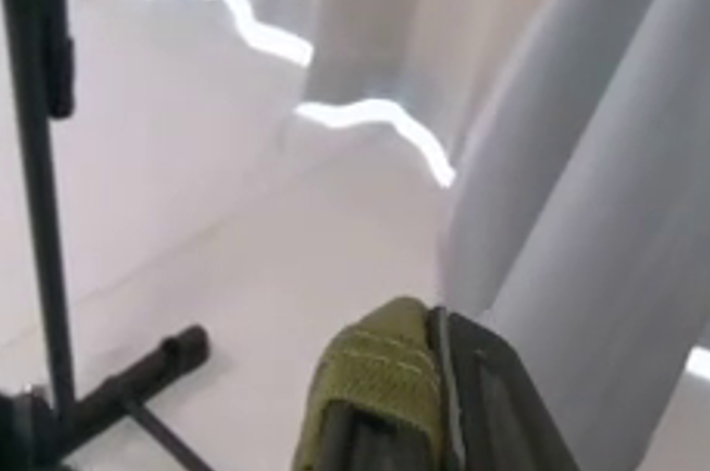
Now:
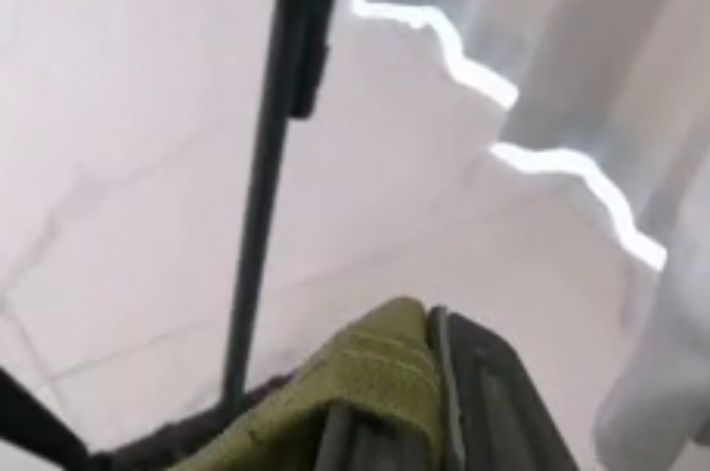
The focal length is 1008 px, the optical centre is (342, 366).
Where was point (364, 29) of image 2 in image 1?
[152, 8]
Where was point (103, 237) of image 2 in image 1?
out of view
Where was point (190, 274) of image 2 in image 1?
[8, 287]
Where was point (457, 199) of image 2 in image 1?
[270, 166]
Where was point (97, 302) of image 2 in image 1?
out of view
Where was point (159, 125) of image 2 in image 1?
out of view
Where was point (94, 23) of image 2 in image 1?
out of view
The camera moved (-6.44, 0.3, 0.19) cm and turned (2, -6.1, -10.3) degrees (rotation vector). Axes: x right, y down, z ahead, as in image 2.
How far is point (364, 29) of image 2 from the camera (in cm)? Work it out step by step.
Same point in image 1: (152, 8)
Lens distortion: small
Without the rotation = (152, 8) rotated by (-2, 6.1, 10.3) degrees = (324, 33)
Parallax in x = 324 - 364 = -40 px
Pixels from centre = 324 - 342 = -18 px
Depth = (focal length * move right - pixels from centre * move ahead) / parallax = (1008 * (-6.44) - (-18) * 0.19) / (-40) = (-6491.52 - (-3.42)) / (-40) = -6488.1 / (-40) = 162.2 cm
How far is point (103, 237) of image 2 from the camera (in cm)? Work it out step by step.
Same point in image 1: out of view, so can't triangulate
Depth by eye ~ 127.4 cm
